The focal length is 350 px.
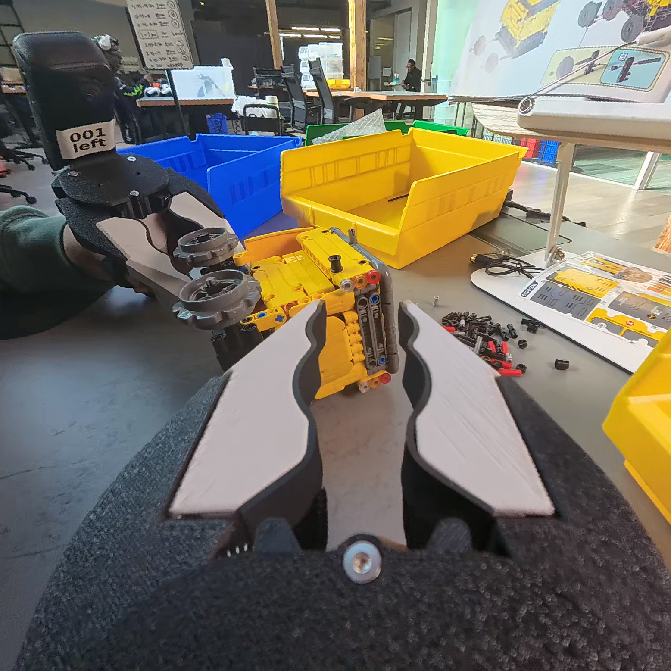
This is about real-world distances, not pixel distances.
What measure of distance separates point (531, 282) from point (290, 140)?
1.609ft

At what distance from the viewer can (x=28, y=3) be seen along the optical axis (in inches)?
212.38

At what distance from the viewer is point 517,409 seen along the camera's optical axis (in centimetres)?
8.0

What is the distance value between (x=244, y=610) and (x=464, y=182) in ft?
1.484

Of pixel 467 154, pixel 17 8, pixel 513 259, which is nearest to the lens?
pixel 513 259

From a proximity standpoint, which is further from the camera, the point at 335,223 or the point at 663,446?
the point at 335,223

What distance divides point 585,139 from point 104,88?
0.348m

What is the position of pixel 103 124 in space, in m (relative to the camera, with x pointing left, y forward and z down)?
(0.167, 0.271, -0.154)

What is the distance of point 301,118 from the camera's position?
14.032ft

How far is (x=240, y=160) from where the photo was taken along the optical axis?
1.518ft

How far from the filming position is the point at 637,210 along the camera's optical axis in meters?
2.632

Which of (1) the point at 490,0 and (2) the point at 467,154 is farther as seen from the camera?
(2) the point at 467,154

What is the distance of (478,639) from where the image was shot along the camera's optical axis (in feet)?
0.139

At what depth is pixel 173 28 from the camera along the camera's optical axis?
6.208 ft

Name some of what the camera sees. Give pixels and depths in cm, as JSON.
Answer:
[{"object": "sticker sheet", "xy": [601, 295], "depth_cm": 31.1}, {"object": "instruction booklet", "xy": [623, 13], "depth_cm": 22.0}, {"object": "blue bin", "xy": [238, 174], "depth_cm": 47.0}]

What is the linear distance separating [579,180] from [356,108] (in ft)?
8.052

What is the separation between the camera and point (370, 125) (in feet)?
2.037

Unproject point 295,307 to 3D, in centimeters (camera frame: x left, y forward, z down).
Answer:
(1.9, 18.3, -1.4)
